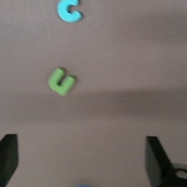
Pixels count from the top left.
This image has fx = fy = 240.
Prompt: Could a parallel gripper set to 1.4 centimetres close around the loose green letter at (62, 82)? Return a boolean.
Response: false

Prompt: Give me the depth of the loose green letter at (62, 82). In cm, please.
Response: 26.0

